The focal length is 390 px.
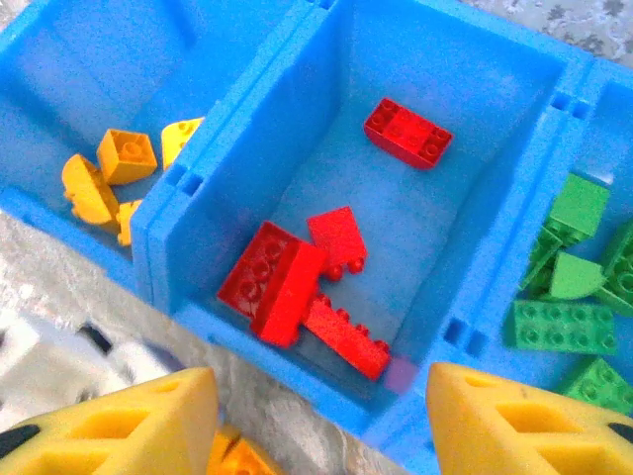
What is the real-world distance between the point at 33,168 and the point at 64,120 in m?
0.041

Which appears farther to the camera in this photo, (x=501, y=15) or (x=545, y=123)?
(x=501, y=15)

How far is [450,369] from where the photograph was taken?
0.278ft

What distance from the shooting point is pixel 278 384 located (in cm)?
27.0

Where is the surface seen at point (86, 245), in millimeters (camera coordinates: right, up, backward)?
(-149, -5, -246)

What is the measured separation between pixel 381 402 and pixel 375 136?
197 millimetres

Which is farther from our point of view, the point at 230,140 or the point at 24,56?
the point at 24,56

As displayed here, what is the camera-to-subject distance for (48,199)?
0.288 m

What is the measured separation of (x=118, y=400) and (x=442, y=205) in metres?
0.270

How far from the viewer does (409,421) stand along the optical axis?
176 mm

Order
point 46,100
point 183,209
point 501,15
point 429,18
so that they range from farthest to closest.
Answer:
point 501,15 > point 46,100 > point 429,18 > point 183,209

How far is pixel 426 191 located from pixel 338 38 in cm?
13.0

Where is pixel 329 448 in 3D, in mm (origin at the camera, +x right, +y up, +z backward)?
(8, -141, -257)

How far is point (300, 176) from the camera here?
0.311 m

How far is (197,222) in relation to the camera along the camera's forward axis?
204 mm

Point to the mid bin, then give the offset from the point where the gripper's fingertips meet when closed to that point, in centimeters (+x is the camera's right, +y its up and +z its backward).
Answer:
[475,119], offset (11.2, 12.1, -18.4)

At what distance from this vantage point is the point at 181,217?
0.188 meters

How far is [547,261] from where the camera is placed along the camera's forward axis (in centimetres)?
26.2
